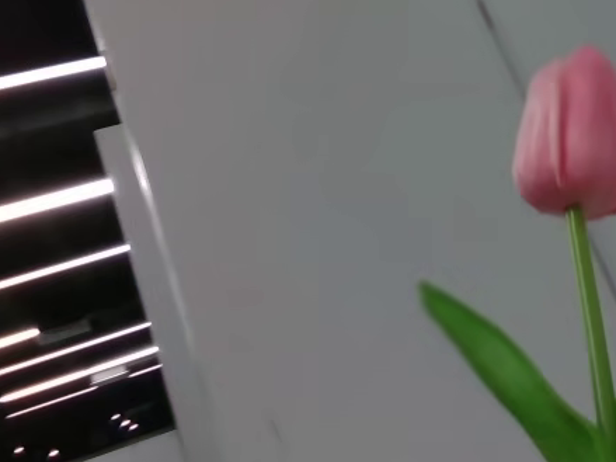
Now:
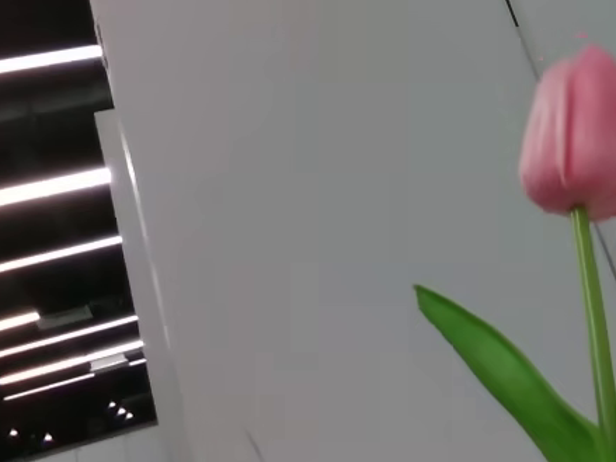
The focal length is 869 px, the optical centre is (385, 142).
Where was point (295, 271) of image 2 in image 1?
[302, 271]
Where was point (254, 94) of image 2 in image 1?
[254, 110]
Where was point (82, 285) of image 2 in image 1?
[78, 299]
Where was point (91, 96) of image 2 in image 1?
[77, 112]
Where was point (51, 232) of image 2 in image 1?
[45, 248]
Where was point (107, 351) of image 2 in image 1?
[107, 364]
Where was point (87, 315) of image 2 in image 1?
[86, 328]
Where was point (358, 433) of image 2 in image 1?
[368, 414]
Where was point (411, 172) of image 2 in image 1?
[403, 173]
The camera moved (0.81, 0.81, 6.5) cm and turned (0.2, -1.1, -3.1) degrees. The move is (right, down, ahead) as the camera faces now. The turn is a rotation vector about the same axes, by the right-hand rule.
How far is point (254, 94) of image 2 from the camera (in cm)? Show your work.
Match in image 1: (254, 110)
Lens distortion: small
Without the rotation = (254, 110) rotated by (-0.2, 1.1, 3.1) degrees = (273, 107)
Disparity in x = 273 - 254 = 19 px
Pixels from centre = 273 - 385 = -112 px
Depth = (focal length * move right - pixels from centre * move ahead) / disparity = (869 * 0.81 - (-112) * 6.5) / 19 = (703.89 - (-728)) / 19 = 1431.89 / 19 = 75.4 cm
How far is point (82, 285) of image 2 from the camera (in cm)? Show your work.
Match in image 1: (78, 299)
Lens distortion: small
Without the rotation = (78, 299) rotated by (-0.2, 1.1, 3.1) degrees = (88, 285)
Disparity in x = 88 - 82 = 6 px, too small to triangulate
Depth by eye: about 395.0 cm
